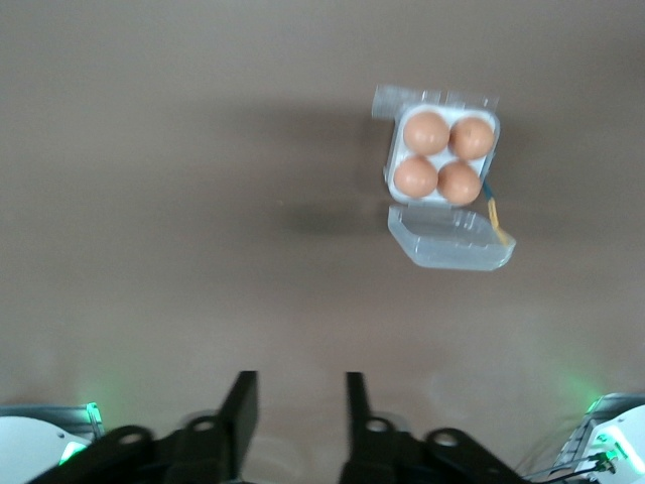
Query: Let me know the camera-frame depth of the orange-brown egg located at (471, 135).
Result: 36.5cm
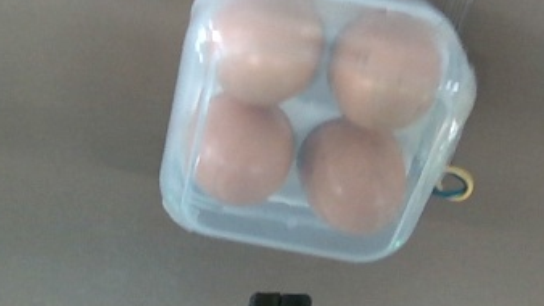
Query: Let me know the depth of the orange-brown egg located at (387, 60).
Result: 21.3cm
